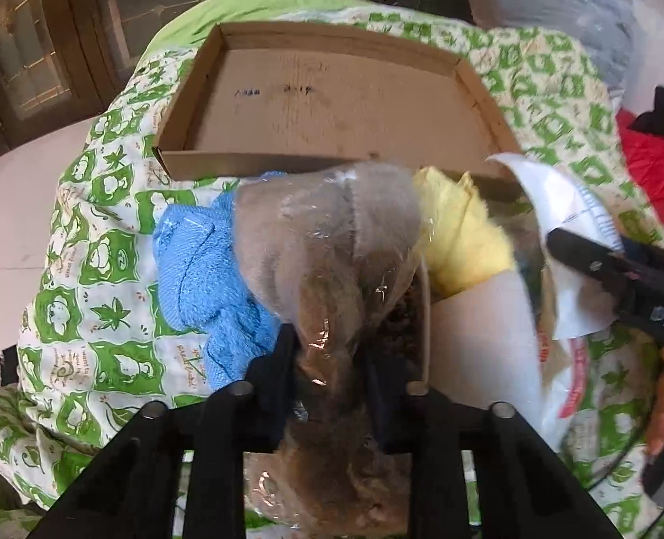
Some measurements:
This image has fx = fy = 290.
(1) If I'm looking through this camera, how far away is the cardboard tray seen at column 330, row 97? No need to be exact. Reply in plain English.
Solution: The cardboard tray seen at column 330, row 97 sits 23 centimeters from the camera.
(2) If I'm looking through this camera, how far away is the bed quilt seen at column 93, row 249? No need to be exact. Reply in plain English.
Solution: The bed quilt seen at column 93, row 249 sits 14 centimeters from the camera.
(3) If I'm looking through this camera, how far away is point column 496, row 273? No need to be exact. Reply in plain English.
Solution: Point column 496, row 273 sits 13 centimeters from the camera.
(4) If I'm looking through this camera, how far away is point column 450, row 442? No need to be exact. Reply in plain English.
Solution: Point column 450, row 442 sits 6 centimeters from the camera.
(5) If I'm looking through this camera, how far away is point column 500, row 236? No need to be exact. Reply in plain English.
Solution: Point column 500, row 236 sits 14 centimeters from the camera.
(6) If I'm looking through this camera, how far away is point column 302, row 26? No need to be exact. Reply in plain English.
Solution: Point column 302, row 26 sits 23 centimeters from the camera.
